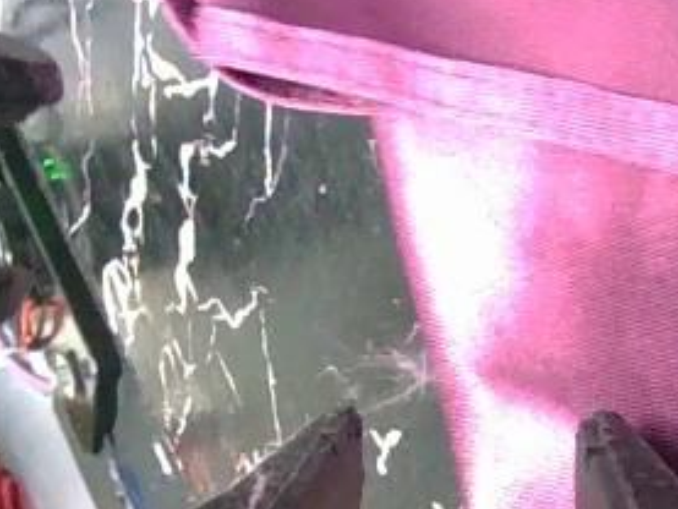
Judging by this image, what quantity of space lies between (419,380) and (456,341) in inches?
1.69

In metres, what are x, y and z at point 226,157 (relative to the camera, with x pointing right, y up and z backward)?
(-0.025, 0.022, -0.261)

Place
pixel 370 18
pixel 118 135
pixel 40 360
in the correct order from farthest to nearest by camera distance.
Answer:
pixel 40 360 → pixel 118 135 → pixel 370 18

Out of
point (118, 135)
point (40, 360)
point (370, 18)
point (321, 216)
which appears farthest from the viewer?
point (40, 360)

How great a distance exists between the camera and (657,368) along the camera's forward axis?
0.13 metres

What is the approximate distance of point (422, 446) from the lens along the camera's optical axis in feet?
0.67

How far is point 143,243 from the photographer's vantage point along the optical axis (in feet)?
1.09

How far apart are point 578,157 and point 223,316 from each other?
0.17 metres

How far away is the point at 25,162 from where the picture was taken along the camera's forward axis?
450 millimetres

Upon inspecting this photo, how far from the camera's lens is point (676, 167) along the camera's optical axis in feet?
0.38

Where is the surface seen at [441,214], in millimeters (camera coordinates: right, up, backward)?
(16, 6, -156)

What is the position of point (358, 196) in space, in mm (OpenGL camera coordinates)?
(5, 11, -205)

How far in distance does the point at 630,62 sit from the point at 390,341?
10.1cm

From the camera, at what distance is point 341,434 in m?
0.14

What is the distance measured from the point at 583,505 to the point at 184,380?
218 millimetres

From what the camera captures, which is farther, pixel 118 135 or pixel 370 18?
pixel 118 135

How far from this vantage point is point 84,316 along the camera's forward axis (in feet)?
1.36

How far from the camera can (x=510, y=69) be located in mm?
131

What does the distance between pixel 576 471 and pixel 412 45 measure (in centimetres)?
6.0

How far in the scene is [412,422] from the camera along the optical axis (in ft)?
0.68
